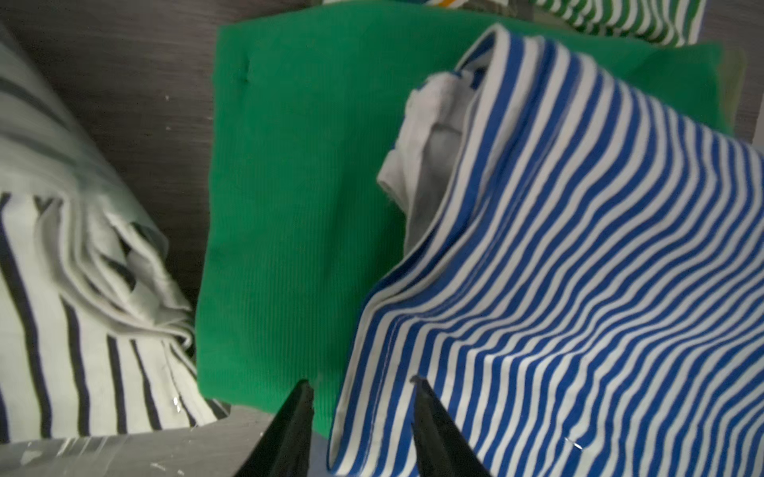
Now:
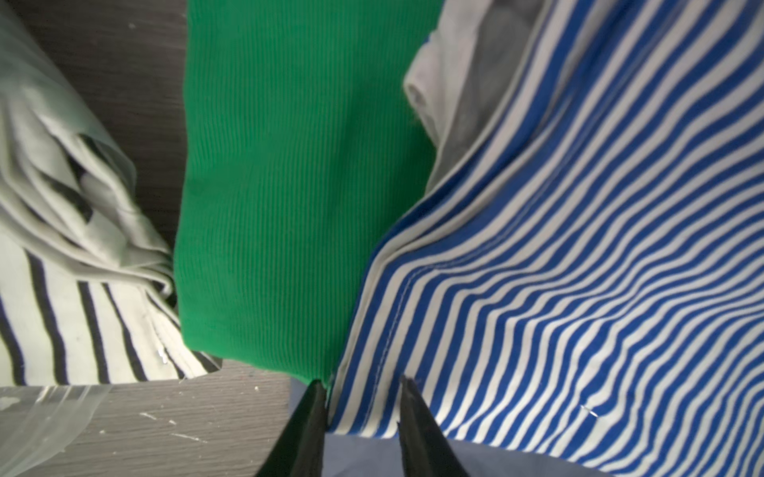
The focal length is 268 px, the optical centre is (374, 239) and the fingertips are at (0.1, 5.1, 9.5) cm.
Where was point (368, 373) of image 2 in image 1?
[366, 409]
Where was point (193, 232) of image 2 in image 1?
[213, 293]
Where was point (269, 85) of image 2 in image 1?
[276, 173]
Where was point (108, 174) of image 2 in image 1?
[149, 250]
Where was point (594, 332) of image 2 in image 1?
[566, 365]
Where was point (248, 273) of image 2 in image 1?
[259, 326]
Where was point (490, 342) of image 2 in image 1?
[471, 378]
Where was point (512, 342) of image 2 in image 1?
[491, 377]
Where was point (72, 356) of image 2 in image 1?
[95, 408]
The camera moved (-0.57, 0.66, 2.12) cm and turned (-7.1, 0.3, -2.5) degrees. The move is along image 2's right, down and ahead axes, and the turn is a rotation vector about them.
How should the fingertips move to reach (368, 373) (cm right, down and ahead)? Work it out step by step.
Match in image 1: (366, 409)
Lens distortion: small
Corrected for the turn = (366, 409) rotated by (7.1, -0.3, 2.5) degrees = (359, 365)
Parallax in x = 359 − 368 = -9 px, too small to triangulate
Depth ≈ 9.4 cm
Right of the camera ≈ -0.2 cm
Down from the camera ≈ 4.4 cm
Offset = (right, down, depth) − fingertips = (-0.2, 4.4, 9.4) − (0.1, 5.1, 9.5) = (-0.3, -0.7, -0.1) cm
Would closing now pinch that exact spot? yes
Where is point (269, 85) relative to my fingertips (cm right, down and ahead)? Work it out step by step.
Match in image 1: (276, 173)
Lens distortion: small, but non-square pixels can throw off triangulation
Depth ≈ 9.7 cm
Right of the camera ≈ -3.8 cm
Down from the camera ≈ -5.2 cm
Offset = (right, down, depth) − fingertips = (-3.8, -5.2, 9.7) − (0.1, 5.1, 9.5) = (-3.9, -10.3, 0.2) cm
Would closing now pinch that exact spot? no
